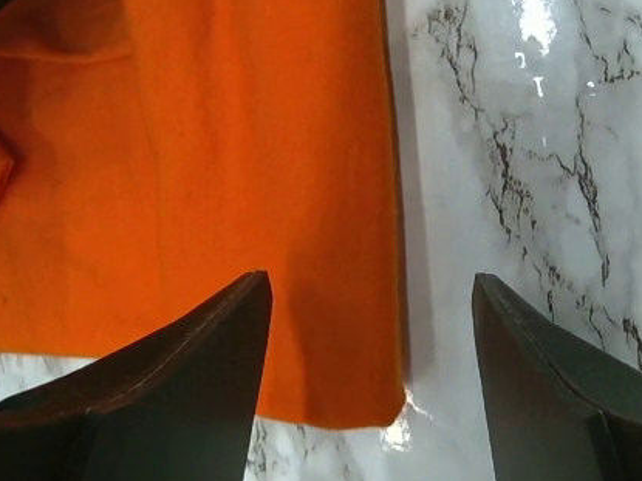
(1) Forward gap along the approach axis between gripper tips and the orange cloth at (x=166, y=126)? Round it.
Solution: 0.06 metres
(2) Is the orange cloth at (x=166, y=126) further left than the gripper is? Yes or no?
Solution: Yes
